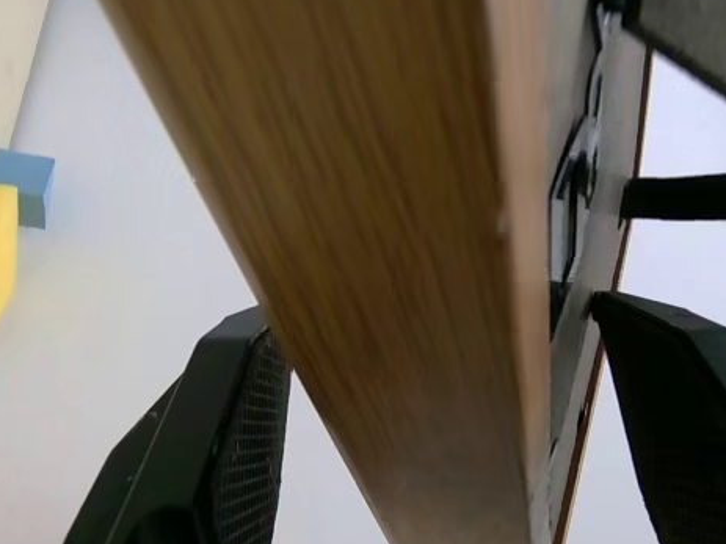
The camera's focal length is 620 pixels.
Pixel 353,320 sits 6.1 centimeters from the camera.
The distance from pixel 442,508 to pixel 482,91 is 6.5 centimeters.
The actual distance between pixel 395,406 and pixel 361,377 is close to 0.6 centimeters.
Along the camera's viewing axis, pixel 395,406 is 6.9 centimeters out.
